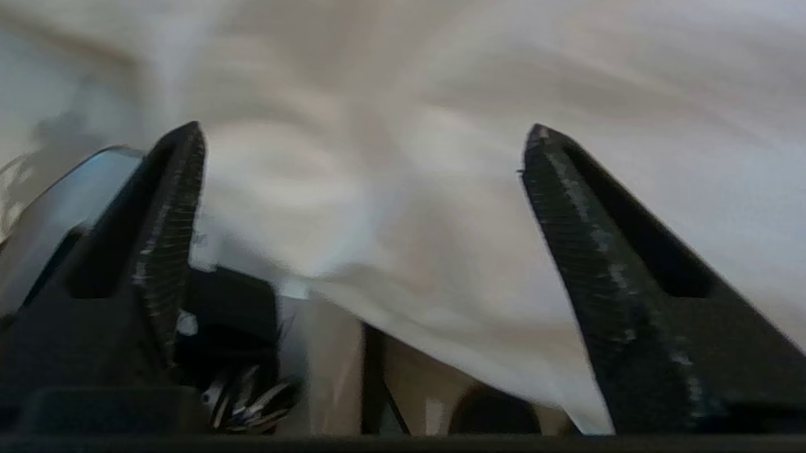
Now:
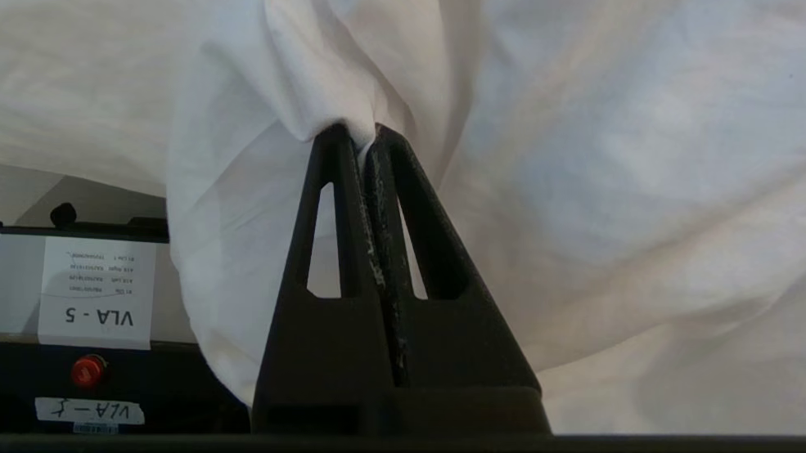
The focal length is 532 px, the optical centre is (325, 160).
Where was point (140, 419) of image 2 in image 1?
[194, 331]
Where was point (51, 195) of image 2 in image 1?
hidden
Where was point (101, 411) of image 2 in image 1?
hidden
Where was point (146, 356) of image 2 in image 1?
[209, 275]
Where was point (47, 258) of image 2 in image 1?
hidden
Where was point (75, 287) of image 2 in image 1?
hidden
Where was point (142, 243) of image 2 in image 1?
hidden
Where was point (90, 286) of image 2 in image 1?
hidden
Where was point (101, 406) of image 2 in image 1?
hidden
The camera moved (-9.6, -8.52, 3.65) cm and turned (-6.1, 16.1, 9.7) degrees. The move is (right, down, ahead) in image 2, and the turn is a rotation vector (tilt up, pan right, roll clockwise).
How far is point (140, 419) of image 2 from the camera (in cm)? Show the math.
Same point in image 1: (194, 331)
Lens distortion: small
With the camera's turn undone = (194, 331) rotated by (6.1, -16.1, -9.7) degrees = (57, 319)
Shift in y = 319 − 419 = -100 px
Pixels from centre = 319 − 160 = 159 px
Depth = (focal length × move down − pixels from centre × move ahead) / shift = (532 × (-8.52) − 159 × 3.65) / (-100) = (-4532.64 − 580.35) / (-100) = -5112.99 / (-100) = 51.1 cm
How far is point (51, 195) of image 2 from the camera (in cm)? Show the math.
Same point in image 1: hidden, so can't triangulate
Depth ≈ 74.6 cm
